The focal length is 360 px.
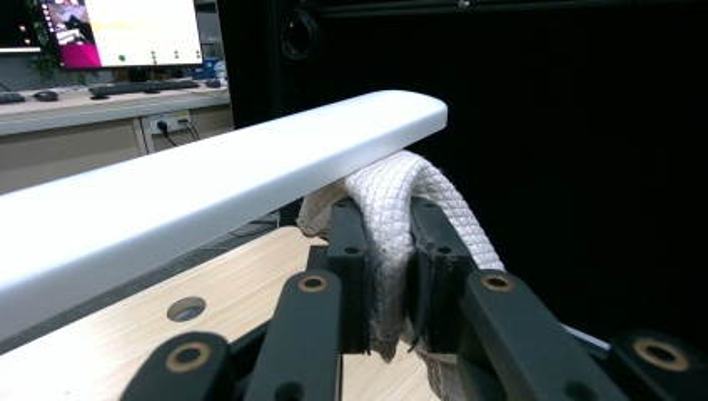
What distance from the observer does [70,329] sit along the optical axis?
45.6cm

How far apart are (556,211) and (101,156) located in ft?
5.365

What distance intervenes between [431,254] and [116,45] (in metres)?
2.054

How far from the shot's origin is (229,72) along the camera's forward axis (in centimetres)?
139.5

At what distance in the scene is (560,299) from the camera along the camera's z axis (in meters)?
1.063

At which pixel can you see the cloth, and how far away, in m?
(434, 189), 0.112 m

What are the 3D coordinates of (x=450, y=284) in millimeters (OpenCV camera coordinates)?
(21, 18, 78)

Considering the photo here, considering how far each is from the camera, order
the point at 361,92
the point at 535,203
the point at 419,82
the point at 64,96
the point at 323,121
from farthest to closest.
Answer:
the point at 64,96 > the point at 361,92 > the point at 419,82 > the point at 535,203 > the point at 323,121

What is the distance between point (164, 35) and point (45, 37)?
45.7 cm

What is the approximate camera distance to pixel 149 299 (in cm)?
50.7

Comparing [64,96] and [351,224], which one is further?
[64,96]

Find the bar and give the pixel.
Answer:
(209,179)

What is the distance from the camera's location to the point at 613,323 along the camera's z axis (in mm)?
995

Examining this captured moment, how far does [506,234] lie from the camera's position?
1101 mm

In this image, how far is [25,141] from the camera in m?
1.245

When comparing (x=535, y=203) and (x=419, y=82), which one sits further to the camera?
(x=419, y=82)

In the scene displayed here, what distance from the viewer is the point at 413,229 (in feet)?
0.302

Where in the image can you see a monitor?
[126,32]

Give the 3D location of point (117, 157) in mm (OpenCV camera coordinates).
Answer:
(-967, -179, 1472)

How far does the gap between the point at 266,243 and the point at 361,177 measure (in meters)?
0.577
